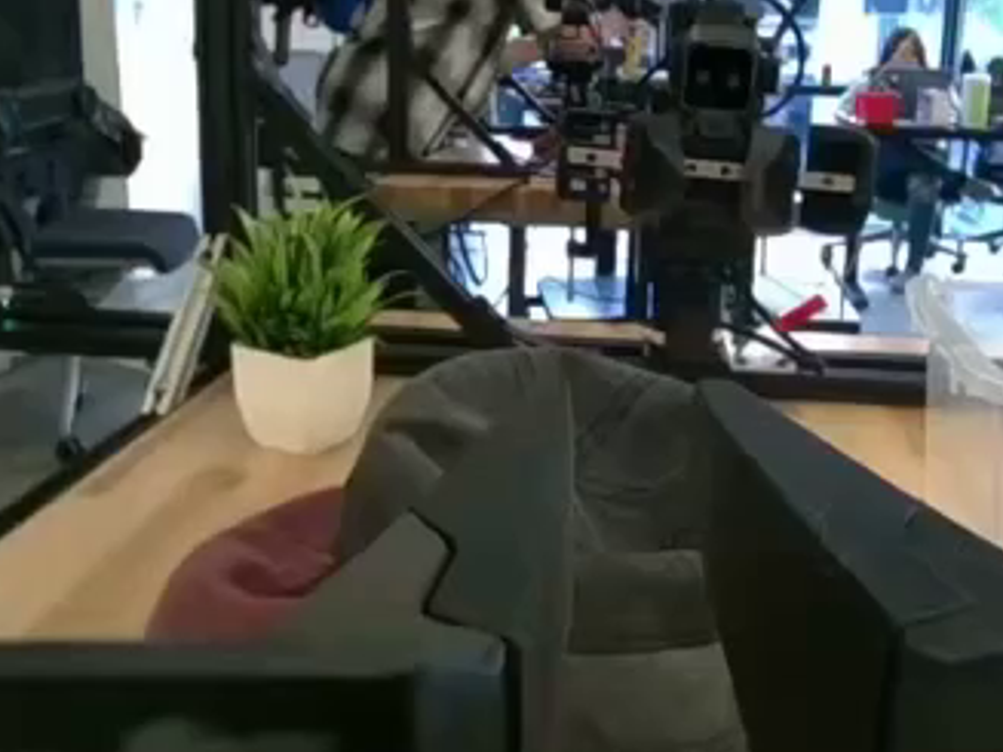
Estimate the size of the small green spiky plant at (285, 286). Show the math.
Real size ≈ 9.8 cm
Endpoints: (215, 296), (370, 274)
Size in pixels = sqrt((370 - 215)^2 + (296 - 274)^2) = 157 px
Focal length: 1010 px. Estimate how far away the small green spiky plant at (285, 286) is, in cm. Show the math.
Depth = focal length * real size / size in pixels = 1010 * 9.8 / 157 = 63.0 cm
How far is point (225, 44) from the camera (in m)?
0.731
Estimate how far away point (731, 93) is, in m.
0.612
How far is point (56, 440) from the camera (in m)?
2.562
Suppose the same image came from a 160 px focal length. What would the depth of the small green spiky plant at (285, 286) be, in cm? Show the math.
Depth = focal length * real size / size in pixels = 160 * 9.8 / 157 = 10.0 cm
